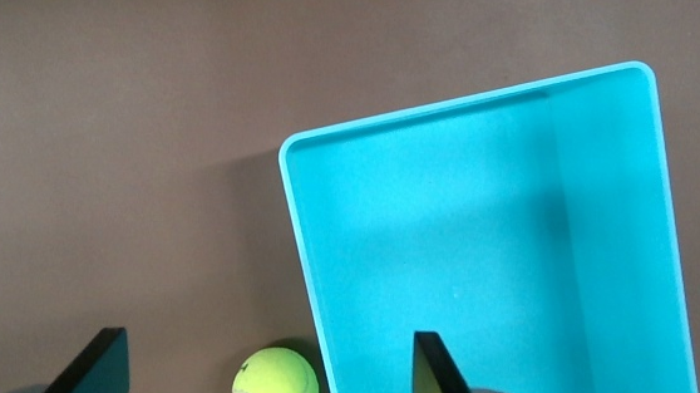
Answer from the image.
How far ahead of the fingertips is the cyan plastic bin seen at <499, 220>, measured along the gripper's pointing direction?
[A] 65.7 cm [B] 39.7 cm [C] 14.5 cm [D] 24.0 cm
[D] 24.0 cm
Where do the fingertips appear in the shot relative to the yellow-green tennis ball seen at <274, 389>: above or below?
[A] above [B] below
[A] above
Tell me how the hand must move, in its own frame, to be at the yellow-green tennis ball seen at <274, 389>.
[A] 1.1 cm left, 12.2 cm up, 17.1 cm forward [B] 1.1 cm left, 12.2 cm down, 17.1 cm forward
[B] 1.1 cm left, 12.2 cm down, 17.1 cm forward
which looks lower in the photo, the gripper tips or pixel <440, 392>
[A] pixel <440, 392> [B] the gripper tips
[A] pixel <440, 392>
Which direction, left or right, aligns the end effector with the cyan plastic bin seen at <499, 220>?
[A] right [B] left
[A] right
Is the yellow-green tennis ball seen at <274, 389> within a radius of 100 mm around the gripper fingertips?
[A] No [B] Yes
[A] No
